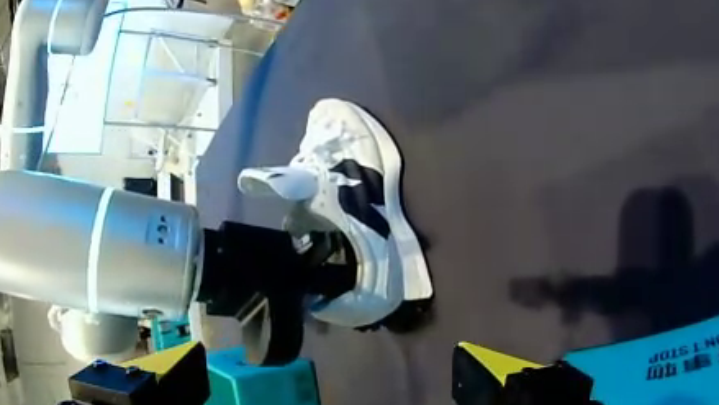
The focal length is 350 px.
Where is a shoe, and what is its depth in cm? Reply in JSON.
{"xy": [343, 176], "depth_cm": 34.6}
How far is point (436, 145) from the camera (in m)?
0.349
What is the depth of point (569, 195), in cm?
23.3
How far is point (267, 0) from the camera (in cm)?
210.6
